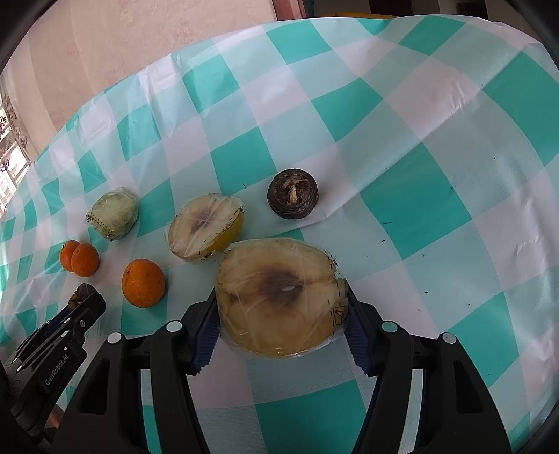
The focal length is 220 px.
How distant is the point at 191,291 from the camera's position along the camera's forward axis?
0.146m

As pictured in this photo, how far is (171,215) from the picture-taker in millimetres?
205

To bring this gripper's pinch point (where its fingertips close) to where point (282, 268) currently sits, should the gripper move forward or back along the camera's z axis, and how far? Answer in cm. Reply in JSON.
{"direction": "back", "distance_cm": 3.0}

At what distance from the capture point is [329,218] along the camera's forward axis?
0.522 ft

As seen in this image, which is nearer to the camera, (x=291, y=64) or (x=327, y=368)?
(x=327, y=368)

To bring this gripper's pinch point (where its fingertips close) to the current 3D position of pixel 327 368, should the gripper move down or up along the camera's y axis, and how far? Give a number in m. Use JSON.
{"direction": "down", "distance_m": 0.038}

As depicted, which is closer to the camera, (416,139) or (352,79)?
(416,139)

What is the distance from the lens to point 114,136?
0.199 metres

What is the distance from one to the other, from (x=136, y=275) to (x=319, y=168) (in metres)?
0.164

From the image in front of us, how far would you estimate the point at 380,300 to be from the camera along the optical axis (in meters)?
0.116

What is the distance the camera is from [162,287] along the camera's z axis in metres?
0.141

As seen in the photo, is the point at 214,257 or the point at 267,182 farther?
the point at 267,182

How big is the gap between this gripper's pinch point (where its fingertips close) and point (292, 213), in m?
0.058

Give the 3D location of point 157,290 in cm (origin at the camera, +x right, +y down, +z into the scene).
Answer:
(-9.1, 4.4, 13.5)

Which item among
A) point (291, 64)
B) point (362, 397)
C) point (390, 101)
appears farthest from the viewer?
point (291, 64)

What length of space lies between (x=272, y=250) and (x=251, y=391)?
3.26 inches

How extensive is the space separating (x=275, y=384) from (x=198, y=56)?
0.313 metres

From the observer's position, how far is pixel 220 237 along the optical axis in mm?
135

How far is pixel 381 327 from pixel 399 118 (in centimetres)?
12.5

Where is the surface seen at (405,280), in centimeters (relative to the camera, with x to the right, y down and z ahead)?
(7.9, 3.1, 11.8)

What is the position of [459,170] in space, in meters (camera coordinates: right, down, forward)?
(0.096, -0.033, 0.083)

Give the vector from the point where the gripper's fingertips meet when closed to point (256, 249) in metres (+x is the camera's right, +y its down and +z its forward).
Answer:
(-0.013, -0.027, -0.023)

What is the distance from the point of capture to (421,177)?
10.5 centimetres

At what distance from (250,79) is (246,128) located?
6.2cm

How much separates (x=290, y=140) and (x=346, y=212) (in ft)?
0.280

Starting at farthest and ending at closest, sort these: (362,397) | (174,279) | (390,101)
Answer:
(174,279) → (390,101) → (362,397)

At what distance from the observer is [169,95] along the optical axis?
0.195m
